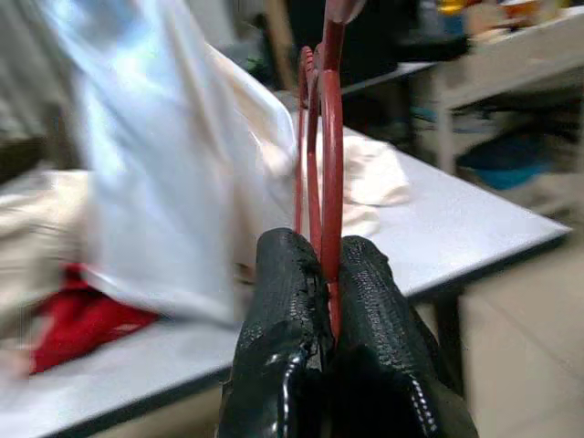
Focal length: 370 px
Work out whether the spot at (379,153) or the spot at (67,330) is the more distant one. the spot at (379,153)
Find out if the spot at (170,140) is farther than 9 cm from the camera yes
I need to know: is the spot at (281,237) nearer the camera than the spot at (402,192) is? yes
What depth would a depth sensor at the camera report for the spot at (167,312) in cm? 29.3 cm
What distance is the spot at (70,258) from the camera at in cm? 35.2 cm
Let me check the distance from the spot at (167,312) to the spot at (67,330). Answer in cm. 8.0 cm
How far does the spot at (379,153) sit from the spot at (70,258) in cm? 36.2 cm
